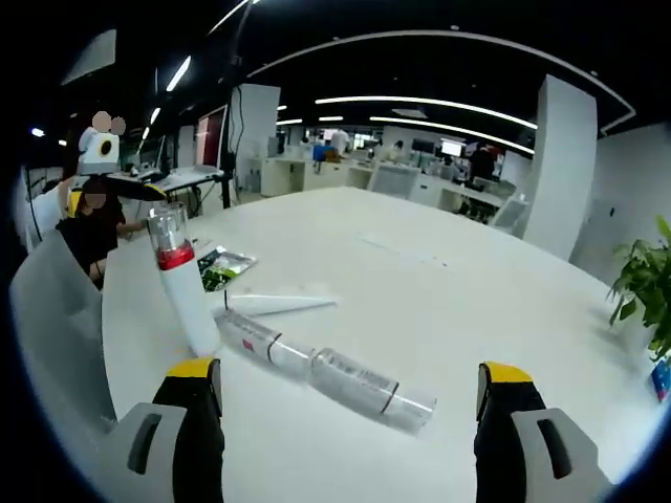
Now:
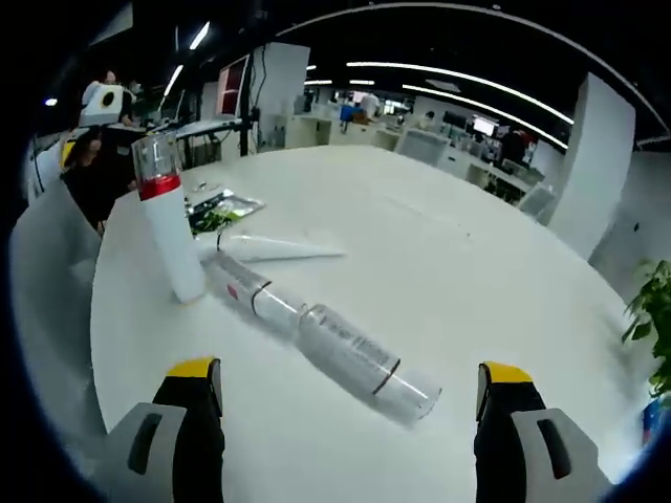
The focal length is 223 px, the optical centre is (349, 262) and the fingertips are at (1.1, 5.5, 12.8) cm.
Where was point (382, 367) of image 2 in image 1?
[385, 390]
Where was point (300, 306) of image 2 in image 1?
[310, 352]
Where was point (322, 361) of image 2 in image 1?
[333, 393]
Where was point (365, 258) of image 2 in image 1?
[356, 302]
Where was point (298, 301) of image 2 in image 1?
[307, 347]
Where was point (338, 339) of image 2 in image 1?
[345, 374]
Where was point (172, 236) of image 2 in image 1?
[190, 300]
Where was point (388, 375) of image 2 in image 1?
[390, 396]
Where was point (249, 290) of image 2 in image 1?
[263, 343]
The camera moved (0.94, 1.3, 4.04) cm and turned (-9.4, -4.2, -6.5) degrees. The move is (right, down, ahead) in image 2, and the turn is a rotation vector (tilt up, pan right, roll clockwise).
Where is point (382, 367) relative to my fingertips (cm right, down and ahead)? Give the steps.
Match in image 1: (385, 390)
Lens distortion: too large to triangulate
Depth ≈ 14.3 cm
Right of the camera ≈ 2.4 cm
Down from the camera ≈ 7.4 cm
From the fingertips = (right, down, depth) - fingertips = (2.4, 7.4, 14.3) - (1.1, 5.5, 12.8) = (1.3, 1.9, 1.5) cm
Between the fingers? no
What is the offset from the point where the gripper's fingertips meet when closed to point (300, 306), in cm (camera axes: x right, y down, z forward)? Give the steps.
Match in image 1: (310, 352)
Lens distortion: too large to triangulate
Depth ≈ 18.1 cm
Right of the camera ≈ -4.1 cm
Down from the camera ≈ 3.7 cm
From the fingertips = (right, down, depth) - fingertips = (-4.1, 3.7, 18.1) - (1.1, 5.5, 12.8) = (-5.2, -1.8, 5.3) cm
Between the fingers? no
